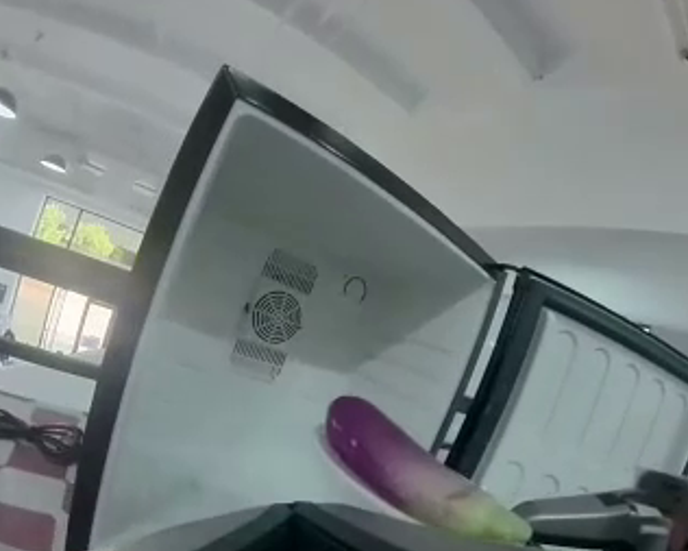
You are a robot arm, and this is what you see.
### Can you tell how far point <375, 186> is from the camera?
33.4cm.

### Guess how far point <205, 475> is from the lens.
39.1cm.

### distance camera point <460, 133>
306.1cm.

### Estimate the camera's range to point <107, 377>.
20.5cm.

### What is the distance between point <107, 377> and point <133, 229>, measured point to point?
571.1cm.

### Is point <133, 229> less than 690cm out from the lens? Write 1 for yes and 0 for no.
1

